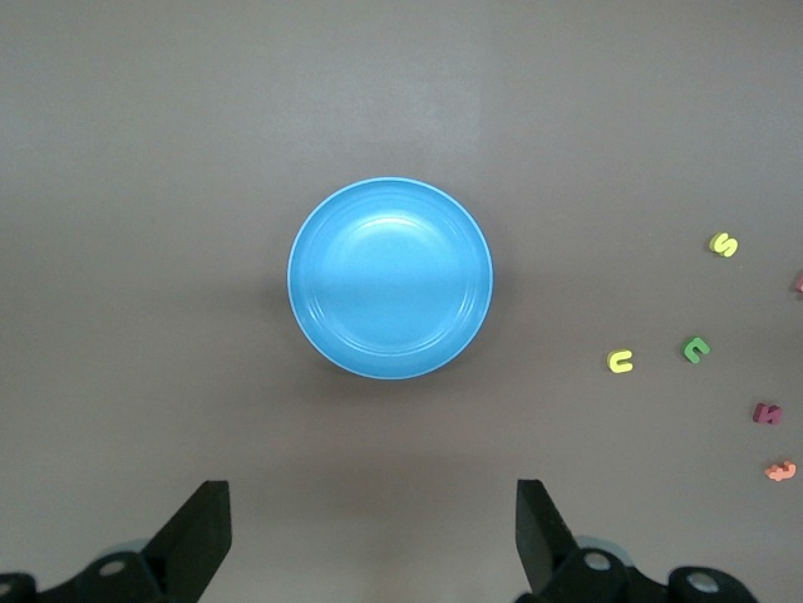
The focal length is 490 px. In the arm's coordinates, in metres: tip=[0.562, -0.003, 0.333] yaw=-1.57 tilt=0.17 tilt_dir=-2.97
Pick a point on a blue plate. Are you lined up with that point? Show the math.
Blue plate: at (392, 273)
Going straight down, the gripper lands at: (384, 285)
Offset right in the image ≈ 0.008 m
Offset up in the image ≈ 0.011 m
Image right, in the arm's axes = (cos(yaw), sin(yaw)) = (cos(-1.57), sin(-1.57)) = (0.001, -1.000)
Image up, in the arm's axes = (-sin(yaw), cos(yaw)) = (1.000, 0.001)
Move = offset right * image right + offset up * image up = 0.008 * (0.001, -1.000) + 0.011 * (1.000, 0.001) = (0.011, -0.008) m
New position = tip + move = (0.562, -0.003) + (0.011, -0.008) = (0.573, -0.011) m
Length of the move = sqrt(0.011^2 + (-0.008)^2) = 0.014 m
Lined up (within 0.02 m)? 0.014 < 0.02, so yes
